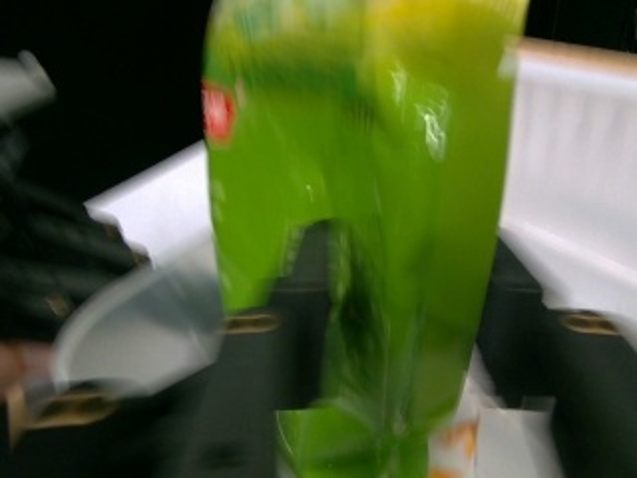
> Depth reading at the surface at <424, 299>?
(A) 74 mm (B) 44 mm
A
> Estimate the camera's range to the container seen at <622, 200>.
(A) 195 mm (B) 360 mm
A
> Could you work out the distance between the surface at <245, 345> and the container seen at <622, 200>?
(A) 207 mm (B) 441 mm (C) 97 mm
A
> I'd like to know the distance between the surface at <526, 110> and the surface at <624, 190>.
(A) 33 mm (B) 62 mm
B
